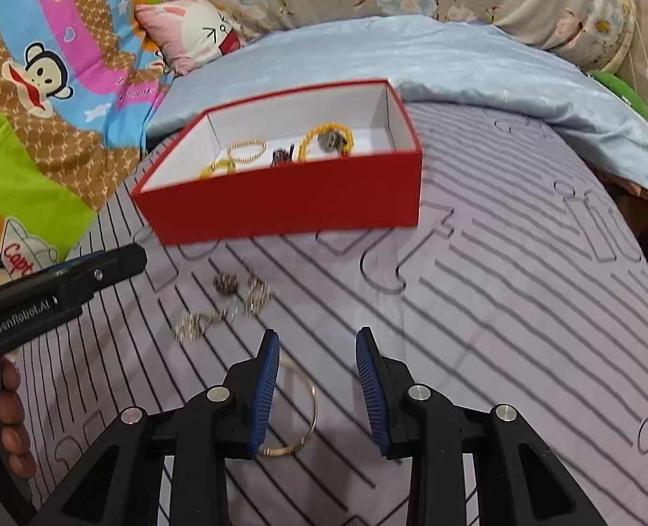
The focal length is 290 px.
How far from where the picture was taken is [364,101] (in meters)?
0.304

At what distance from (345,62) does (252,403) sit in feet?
1.892

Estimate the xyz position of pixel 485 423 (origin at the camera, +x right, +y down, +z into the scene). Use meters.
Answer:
(0.047, 0.046, 0.066)

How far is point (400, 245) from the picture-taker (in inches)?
8.20

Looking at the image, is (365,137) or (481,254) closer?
(481,254)

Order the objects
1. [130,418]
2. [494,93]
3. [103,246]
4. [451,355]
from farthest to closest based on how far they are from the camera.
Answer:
[494,93]
[103,246]
[451,355]
[130,418]

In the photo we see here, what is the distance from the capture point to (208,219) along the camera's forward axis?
8.69 inches

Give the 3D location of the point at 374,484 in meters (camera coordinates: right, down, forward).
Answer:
(0.026, 0.111, 0.115)

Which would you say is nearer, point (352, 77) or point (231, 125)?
point (231, 125)

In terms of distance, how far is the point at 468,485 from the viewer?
103 mm

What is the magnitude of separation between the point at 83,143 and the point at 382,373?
23.45 inches

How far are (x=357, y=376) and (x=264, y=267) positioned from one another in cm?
10.7

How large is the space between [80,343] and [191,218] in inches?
6.39

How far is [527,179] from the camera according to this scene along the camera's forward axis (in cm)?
23.2

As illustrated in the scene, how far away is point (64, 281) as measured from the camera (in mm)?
90

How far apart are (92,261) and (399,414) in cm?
15.0

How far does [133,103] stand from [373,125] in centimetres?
53.5

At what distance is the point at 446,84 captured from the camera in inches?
13.71

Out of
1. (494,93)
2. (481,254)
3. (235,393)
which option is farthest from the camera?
(494,93)

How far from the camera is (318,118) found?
324mm

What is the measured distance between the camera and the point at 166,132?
447 mm

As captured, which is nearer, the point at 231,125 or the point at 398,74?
the point at 231,125

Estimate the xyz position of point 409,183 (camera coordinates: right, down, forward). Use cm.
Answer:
(5.7, -5.3, 18.5)
